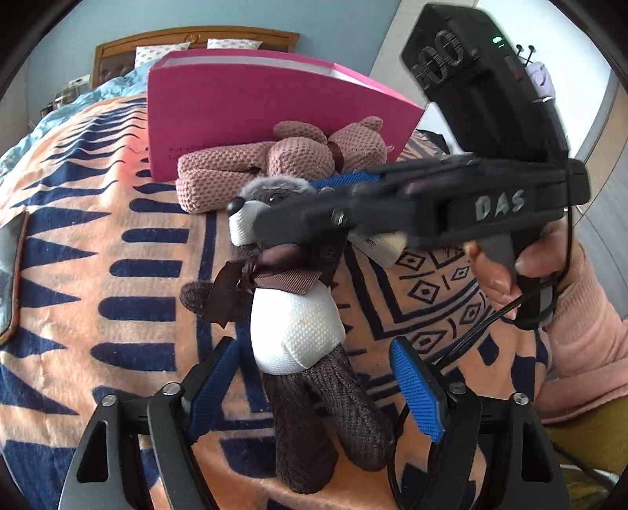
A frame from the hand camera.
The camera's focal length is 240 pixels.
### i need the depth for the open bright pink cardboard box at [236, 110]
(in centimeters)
14.7 cm.

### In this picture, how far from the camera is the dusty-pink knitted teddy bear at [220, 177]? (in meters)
0.154 m.

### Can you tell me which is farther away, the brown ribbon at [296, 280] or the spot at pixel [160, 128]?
The spot at pixel [160, 128].

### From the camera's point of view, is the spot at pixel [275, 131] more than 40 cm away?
No.

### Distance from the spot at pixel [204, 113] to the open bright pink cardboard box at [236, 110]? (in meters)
0.025 m.

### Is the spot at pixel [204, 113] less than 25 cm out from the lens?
Yes.

